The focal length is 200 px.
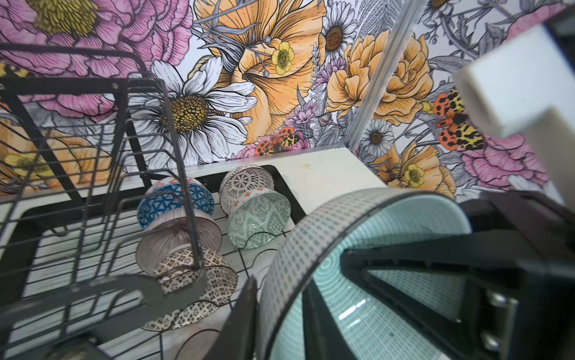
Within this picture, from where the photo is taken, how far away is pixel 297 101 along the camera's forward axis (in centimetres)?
56.5

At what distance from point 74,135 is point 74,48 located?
0.499 feet

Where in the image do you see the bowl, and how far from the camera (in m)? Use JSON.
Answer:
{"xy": [413, 296], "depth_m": 0.120}

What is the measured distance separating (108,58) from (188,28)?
0.463 feet

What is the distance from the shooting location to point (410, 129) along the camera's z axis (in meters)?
0.593

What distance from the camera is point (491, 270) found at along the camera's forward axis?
81 millimetres

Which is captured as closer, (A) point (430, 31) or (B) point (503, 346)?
(B) point (503, 346)

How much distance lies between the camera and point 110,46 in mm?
331

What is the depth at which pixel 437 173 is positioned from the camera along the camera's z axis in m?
0.548

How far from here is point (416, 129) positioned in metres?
0.578

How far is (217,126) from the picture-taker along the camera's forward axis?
50.2cm

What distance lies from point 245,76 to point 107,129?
296 millimetres

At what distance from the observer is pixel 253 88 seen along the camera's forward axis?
1.588 feet

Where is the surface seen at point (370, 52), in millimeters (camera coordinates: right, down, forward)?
(259, -324, 576)

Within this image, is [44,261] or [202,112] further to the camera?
[202,112]

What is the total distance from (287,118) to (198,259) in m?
0.519

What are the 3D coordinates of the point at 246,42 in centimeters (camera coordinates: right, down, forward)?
(-6.9, -25.3, 41.9)

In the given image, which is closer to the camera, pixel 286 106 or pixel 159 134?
pixel 159 134
